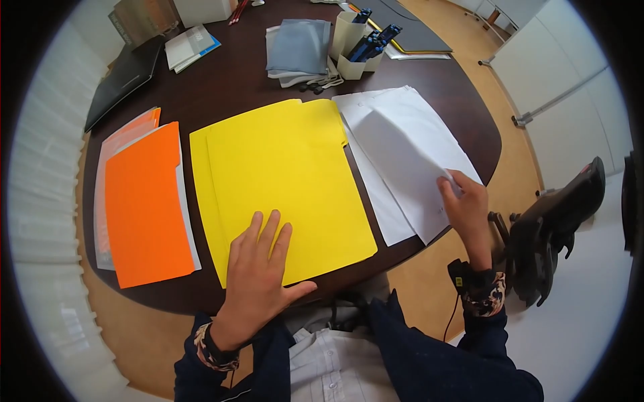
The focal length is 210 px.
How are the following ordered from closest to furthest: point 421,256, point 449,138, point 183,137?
point 183,137, point 449,138, point 421,256

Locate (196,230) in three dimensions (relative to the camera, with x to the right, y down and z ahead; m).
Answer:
(-0.214, 0.044, 0.296)

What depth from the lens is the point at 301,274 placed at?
29.8 centimetres

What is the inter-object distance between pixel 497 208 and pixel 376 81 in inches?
62.44

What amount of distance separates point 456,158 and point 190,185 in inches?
20.48

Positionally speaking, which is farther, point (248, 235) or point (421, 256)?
point (421, 256)

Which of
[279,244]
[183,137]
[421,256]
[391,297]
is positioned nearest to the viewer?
[279,244]

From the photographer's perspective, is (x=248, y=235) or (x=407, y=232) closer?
(x=248, y=235)

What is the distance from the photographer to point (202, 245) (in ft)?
0.97

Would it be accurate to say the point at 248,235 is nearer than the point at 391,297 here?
Yes

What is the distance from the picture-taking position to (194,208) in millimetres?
301

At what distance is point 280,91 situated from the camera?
0.35 metres

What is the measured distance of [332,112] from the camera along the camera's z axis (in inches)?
13.61

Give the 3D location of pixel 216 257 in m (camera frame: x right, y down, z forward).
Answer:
(-0.176, 0.087, 0.296)

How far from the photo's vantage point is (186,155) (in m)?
0.31

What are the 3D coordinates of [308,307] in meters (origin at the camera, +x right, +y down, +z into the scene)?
(-0.033, 0.218, 0.394)

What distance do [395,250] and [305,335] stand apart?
26.0 centimetres

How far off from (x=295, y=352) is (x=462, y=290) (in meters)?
0.35

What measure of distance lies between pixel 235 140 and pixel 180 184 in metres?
0.13

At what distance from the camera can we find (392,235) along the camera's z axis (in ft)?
1.08

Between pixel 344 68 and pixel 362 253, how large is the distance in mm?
347

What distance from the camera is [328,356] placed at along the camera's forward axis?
323 millimetres

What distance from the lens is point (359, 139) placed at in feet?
1.16
